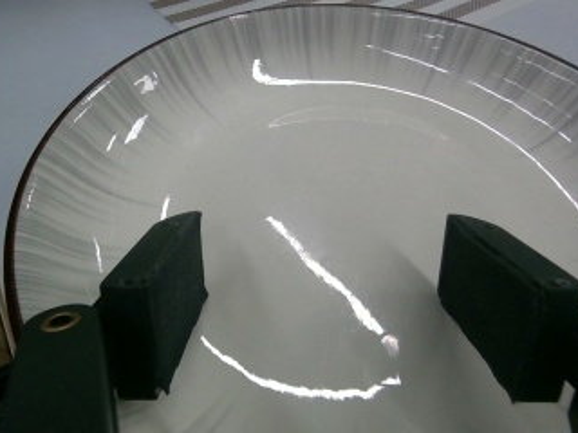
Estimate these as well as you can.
Please verify whether the lens is less than 8 cm from the spot at (316, 224). Answer yes or no. -> No
Estimate the distance between the camera and the spot at (100, 65). -> 20.2 cm
Any idea how far the spot at (172, 388) is from the spot at (24, 119)? -> 14.7 cm
Checking: how far is the spot at (548, 44) from the spot at (69, 300)? -> 27.8 cm
Distance from camera to the spot at (69, 300): does it exceed 20 cm? Answer yes or no. -> No
How far away does the spot at (176, 298) sit from the point where this was shot? -> 7.6 cm
Which of the spot at (172, 388) and the spot at (24, 119) is at the front, depth-wise? -> The spot at (172, 388)
